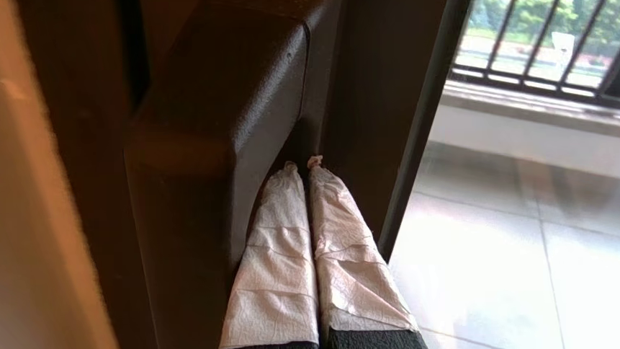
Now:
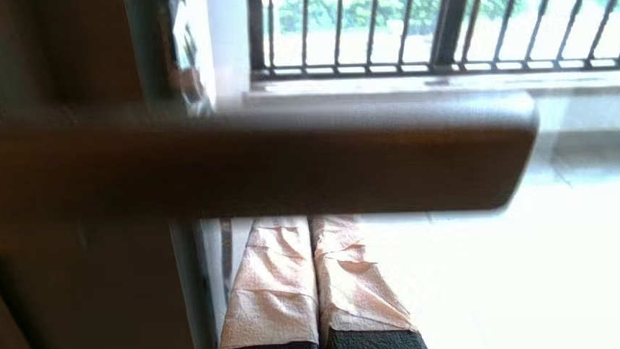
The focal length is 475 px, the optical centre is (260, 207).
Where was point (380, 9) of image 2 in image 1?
[554, 19]
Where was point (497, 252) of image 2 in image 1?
[617, 317]
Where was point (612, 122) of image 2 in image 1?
out of view
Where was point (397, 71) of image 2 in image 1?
[556, 91]
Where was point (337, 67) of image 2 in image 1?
[487, 73]
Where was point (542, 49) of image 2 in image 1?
out of view
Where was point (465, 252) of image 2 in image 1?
[579, 305]
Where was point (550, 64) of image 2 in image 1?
out of view
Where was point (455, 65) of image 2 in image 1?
out of view
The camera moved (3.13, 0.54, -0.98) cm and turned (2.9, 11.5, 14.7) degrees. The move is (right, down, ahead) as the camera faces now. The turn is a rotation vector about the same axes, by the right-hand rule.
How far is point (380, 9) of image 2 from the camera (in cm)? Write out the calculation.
In image 1: (554, 19)
Lens distortion: small
Without the rotation = (554, 19) rotated by (-2.9, -11.5, -14.7) degrees = (385, 11)
Shift in x = 385 - 380 = 5 px, too small to triangulate
Estimated depth ≈ 204.6 cm
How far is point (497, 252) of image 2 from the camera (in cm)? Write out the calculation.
In image 1: (617, 317)
Lens distortion: small
Without the rotation = (617, 317) rotated by (-2.9, -11.5, -14.7) degrees = (505, 255)
Shift in x = 505 - 497 = 8 px, too small to triangulate
Estimated depth ≈ 165.4 cm
